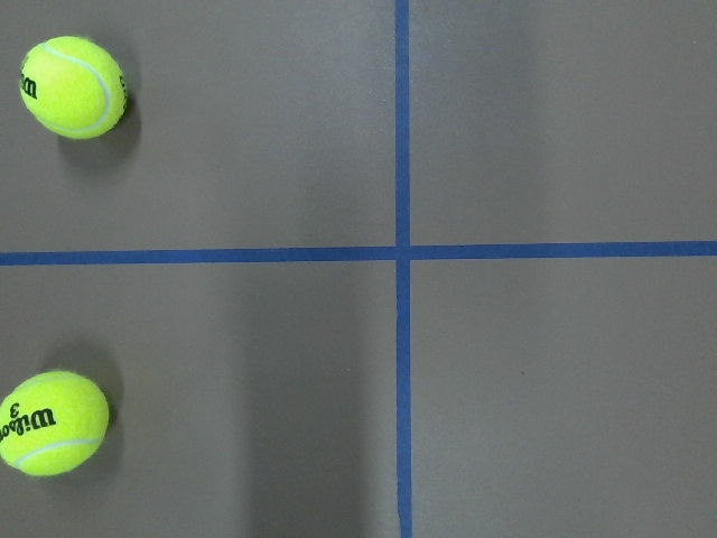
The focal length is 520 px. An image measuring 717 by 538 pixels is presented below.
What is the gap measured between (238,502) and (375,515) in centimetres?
10.0

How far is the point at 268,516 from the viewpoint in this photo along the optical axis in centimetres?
37.1

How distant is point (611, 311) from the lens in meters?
0.356

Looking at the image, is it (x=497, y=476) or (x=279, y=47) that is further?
(x=279, y=47)

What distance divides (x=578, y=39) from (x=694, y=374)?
9.70 inches

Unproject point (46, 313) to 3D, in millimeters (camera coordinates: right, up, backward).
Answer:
(-240, -36, -397)

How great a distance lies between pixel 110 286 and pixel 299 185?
16.4 cm

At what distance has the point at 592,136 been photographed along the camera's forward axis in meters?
0.364

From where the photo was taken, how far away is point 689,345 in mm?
350

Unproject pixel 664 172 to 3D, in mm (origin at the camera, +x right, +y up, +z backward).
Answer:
(212, 66, -357)

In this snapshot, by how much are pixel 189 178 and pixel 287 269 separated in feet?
0.337

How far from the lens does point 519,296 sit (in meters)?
0.363

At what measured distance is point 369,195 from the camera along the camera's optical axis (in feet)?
1.238

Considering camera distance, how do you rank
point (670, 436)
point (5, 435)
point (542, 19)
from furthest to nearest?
point (542, 19)
point (670, 436)
point (5, 435)

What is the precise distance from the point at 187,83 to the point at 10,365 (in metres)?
0.257

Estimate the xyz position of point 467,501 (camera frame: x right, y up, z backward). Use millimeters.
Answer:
(76, -163, -358)

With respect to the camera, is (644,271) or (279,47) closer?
(644,271)

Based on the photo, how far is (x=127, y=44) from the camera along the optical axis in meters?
0.404

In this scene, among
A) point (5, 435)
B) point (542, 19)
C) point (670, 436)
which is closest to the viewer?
point (5, 435)

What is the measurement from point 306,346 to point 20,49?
13.07 inches

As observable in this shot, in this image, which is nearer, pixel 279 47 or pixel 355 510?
pixel 355 510

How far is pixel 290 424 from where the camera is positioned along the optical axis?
37.3cm

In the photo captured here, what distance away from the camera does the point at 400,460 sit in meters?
0.364
